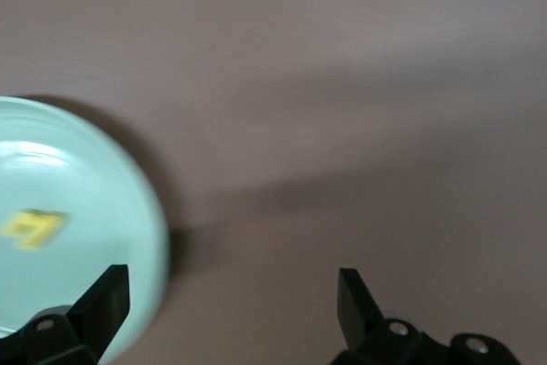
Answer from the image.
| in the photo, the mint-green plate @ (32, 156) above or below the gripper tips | above |
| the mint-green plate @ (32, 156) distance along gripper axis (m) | 0.08 |
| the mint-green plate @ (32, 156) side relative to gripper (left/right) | left |
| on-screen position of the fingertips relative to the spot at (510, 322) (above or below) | above |
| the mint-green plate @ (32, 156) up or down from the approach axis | up |
